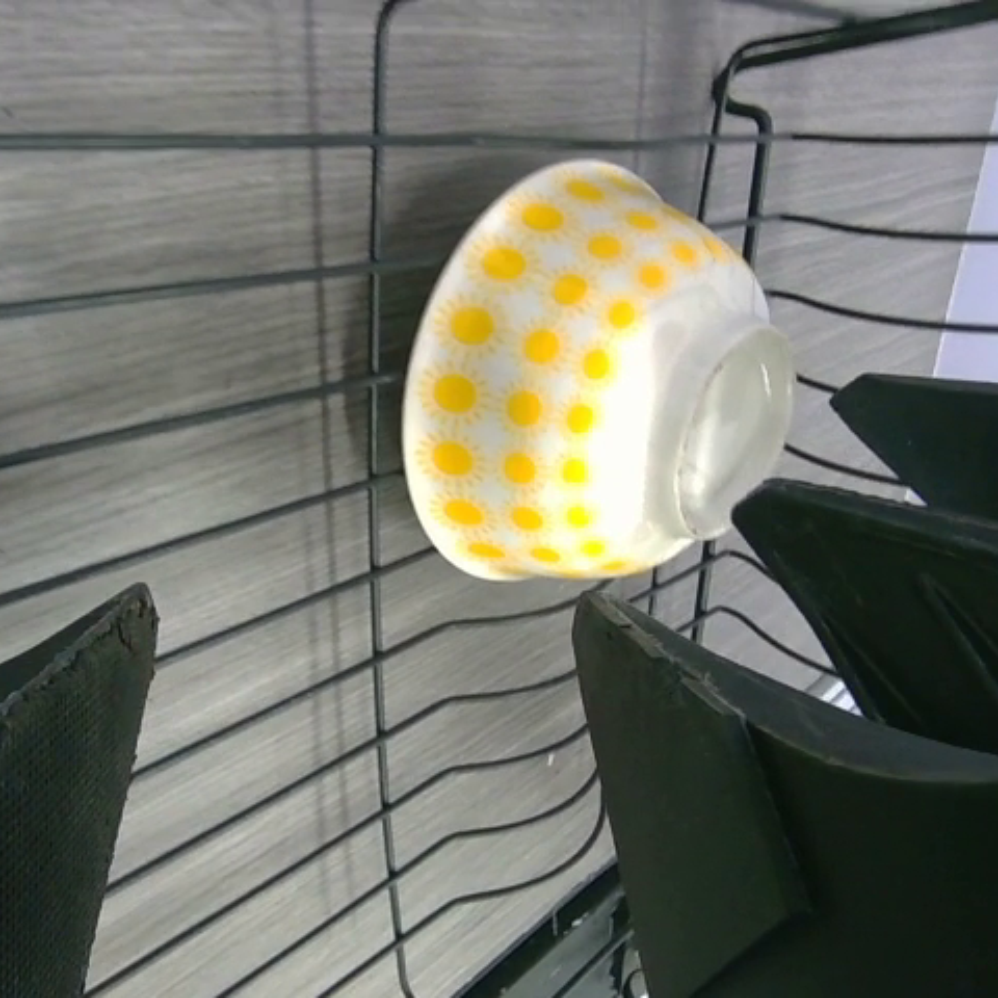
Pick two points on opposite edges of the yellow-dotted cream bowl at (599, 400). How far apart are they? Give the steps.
Real size ≈ 10.3 cm
Edges: (458, 566), (707, 233)
Apparent size = sqrt((707 - 458)^2 + (566 - 233)^2) = 416 px
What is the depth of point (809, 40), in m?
0.27
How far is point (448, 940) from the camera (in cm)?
33.1
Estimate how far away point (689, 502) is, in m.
0.20
